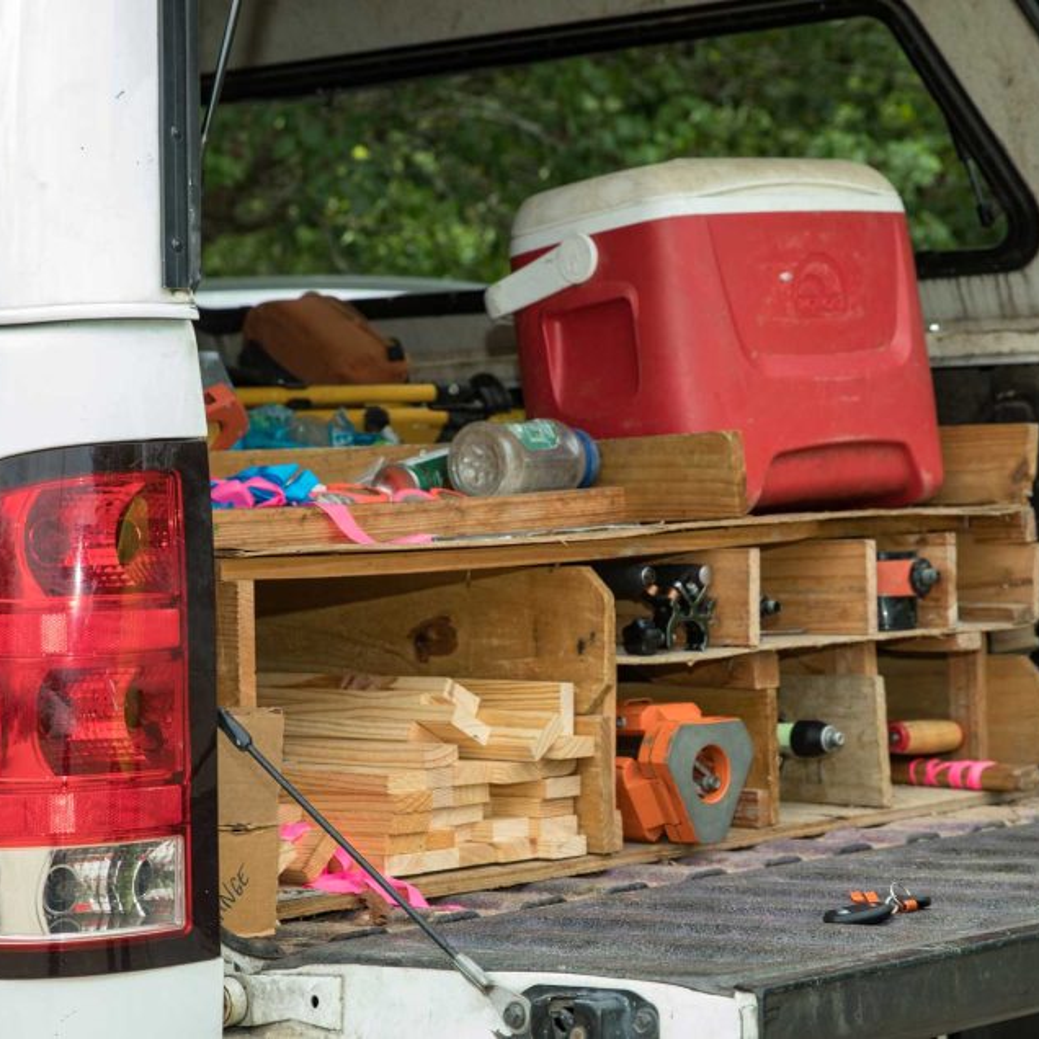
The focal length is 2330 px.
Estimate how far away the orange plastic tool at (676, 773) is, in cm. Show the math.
Edge pixels: (684, 701), (684, 845)
Real size across the line of sight ≈ 20.7 cm
Size in the image = 845 − 701 = 144 px
Distance = focal length × real size ÷ size in the image = 2330 × 20.7 ÷ 144 = 334.9 cm
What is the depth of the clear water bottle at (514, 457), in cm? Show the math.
Edge pixels: (446, 460), (600, 454)
Real size across the line of sight ≈ 23.5 cm
Size in the image = √((600 − 446)² + (460 − 454)²) = 154 px
Distance = focal length × real size ÷ size in the image = 2330 × 23.5 ÷ 154 = 355.6 cm
